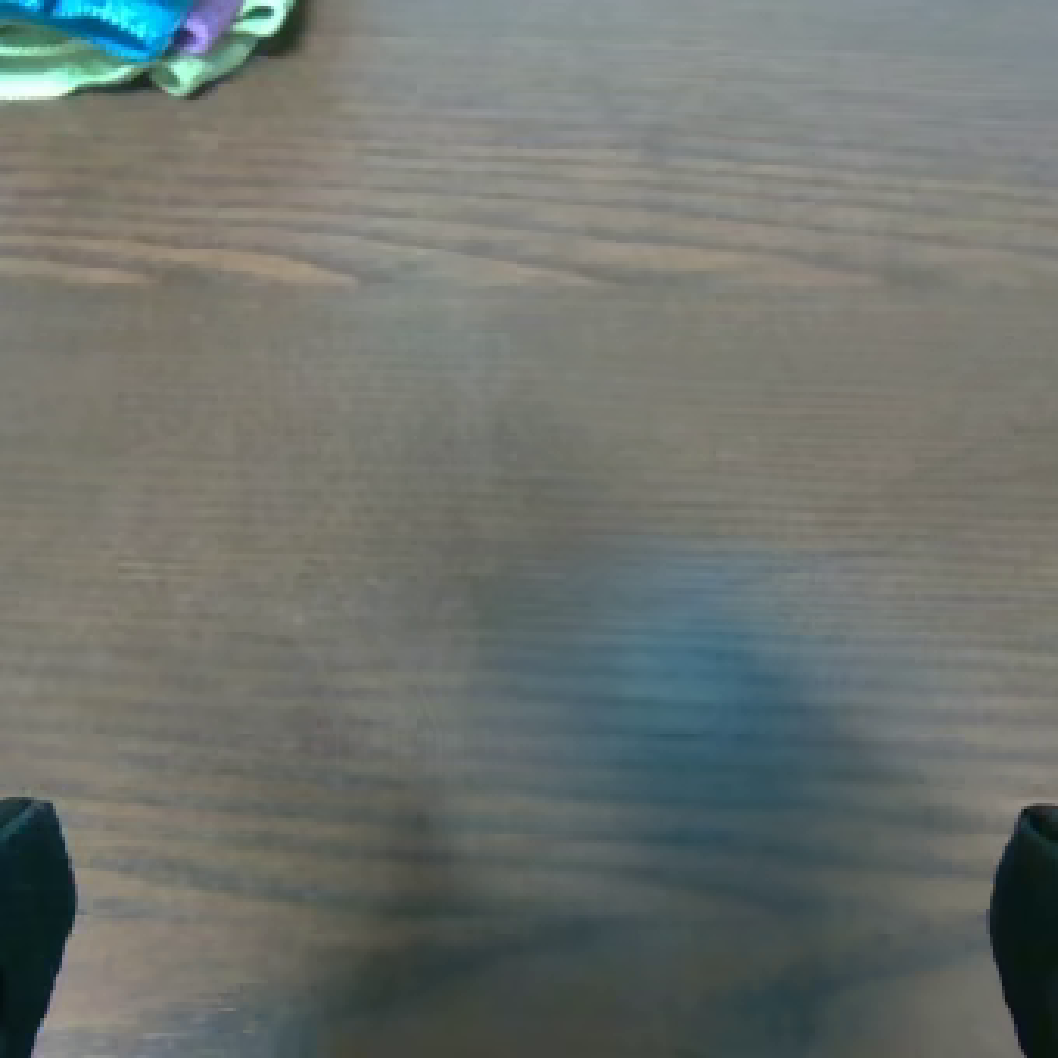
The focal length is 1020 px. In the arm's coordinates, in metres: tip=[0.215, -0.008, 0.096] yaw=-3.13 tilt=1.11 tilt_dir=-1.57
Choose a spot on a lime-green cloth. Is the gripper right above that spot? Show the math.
Lime-green cloth: at (7, 60)
Going straight down, the gripper lands at: (499, 1055)
Offset right in the image ≈ -0.176 m
Offset up in the image ≈ 0.297 m
Image right, in the arm's axes = (cos(yaw), sin(yaw)) = (cos(-3.13), sin(-3.13)) = (-1.000, -0.012)
Image up, in the arm's axes = (-sin(yaw), cos(yaw)) = (0.012, -1.000)
Move = offset right * image right + offset up * image up = -0.176 * (-1.000, -0.012) + 0.297 * (0.012, -1.000) = (0.180, -0.295) m
Target = tip + move = (0.215, -0.008) + (0.180, -0.295) = (0.395, -0.303) m
Length of the move = sqrt(0.180^2 + (-0.295)^2) = 0.346 m
Lined up (within 0.02 m)? 0.346 >= 0.02, so no
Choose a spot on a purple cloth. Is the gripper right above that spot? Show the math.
Purple cloth: at (222, 1)
Going straight down, the gripper lands at: (499, 1055)
Offset right in the image ≈ -0.104 m
Offset up in the image ≈ 0.320 m
Image right, in the arm's axes = (cos(yaw), sin(yaw)) = (cos(-3.13), sin(-3.13)) = (-1.000, -0.012)
Image up, in the arm's axes = (-sin(yaw), cos(yaw)) = (0.012, -1.000)
Move = offset right * image right + offset up * image up = -0.104 * (-1.000, -0.012) + 0.320 * (0.012, -1.000) = (0.108, -0.319) m
Target = tip + move = (0.215, -0.008) + (0.108, -0.319) = (0.323, -0.327) m
Length of the move = sqrt(0.108^2 + (-0.319)^2) = 0.337 m
Lined up (within 0.02 m)? 0.337 >= 0.02, so no
